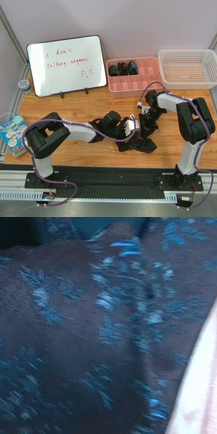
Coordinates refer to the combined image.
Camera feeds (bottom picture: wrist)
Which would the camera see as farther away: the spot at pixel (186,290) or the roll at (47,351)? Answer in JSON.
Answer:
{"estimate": "spot at pixel (186,290)"}
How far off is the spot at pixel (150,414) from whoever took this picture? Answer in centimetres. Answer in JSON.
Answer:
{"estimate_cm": 11.0}
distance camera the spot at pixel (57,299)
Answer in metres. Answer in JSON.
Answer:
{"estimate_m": 0.110}
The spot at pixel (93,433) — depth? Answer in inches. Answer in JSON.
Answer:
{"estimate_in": 4.5}
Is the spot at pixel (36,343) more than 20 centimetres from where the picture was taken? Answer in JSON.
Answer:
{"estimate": false}
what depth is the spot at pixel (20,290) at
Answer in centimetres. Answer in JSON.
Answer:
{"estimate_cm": 11.1}
